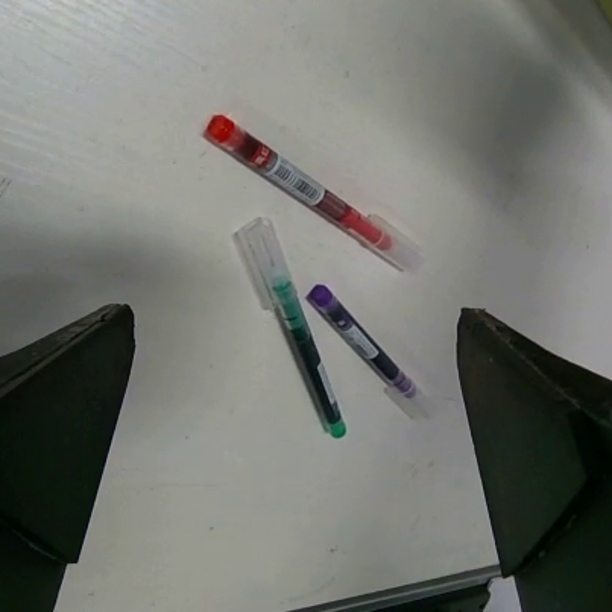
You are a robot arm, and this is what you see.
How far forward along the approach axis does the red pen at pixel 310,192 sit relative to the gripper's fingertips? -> 0.09 m
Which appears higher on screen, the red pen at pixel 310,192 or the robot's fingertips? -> The red pen at pixel 310,192
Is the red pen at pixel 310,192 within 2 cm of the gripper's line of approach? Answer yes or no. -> No
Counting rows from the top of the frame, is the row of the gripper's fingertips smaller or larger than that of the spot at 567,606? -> Smaller
